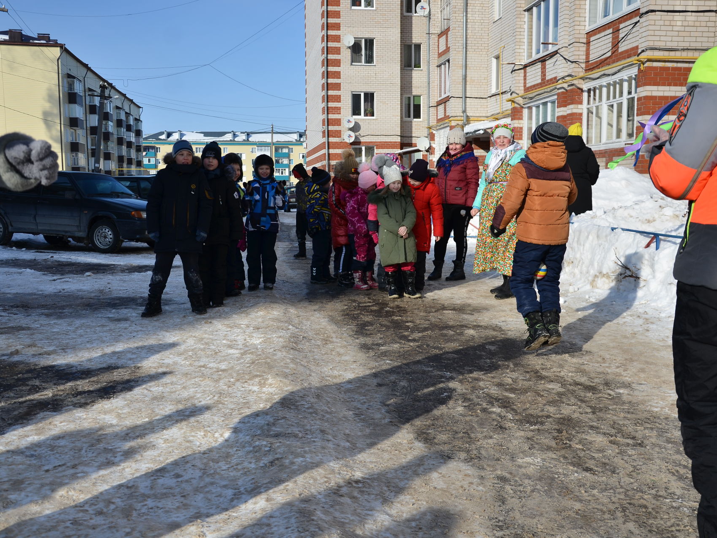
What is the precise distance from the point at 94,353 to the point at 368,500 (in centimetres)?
354

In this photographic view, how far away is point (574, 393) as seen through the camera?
4.69 meters

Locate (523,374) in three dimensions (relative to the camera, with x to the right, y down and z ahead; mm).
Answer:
(1275, 813, 5196)

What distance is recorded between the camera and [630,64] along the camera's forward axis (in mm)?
15855

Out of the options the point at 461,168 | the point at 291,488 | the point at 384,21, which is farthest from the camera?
the point at 384,21

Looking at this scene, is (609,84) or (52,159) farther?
(609,84)

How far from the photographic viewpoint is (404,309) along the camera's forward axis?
7.96 metres

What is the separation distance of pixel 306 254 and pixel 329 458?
1136 centimetres

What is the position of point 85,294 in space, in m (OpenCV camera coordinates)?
(-3.61, 0.34, 8.87)

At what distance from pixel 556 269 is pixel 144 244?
45.1 feet

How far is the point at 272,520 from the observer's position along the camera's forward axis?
2734 millimetres

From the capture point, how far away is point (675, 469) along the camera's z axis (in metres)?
3.45

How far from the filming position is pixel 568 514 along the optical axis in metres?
2.98

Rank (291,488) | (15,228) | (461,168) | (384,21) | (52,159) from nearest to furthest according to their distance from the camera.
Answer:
(52,159) → (291,488) → (461,168) → (15,228) → (384,21)

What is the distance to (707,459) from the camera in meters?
2.34

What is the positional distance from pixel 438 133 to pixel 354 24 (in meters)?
8.03

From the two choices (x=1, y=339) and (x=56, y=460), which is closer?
(x=56, y=460)

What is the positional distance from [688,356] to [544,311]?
3367mm

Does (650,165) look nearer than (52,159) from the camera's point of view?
No

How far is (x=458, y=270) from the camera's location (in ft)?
33.2

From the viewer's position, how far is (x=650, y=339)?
20.3ft

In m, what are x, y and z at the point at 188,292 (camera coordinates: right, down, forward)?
(-1.88, 0.26, 7.43)

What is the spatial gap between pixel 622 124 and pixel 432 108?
1798cm
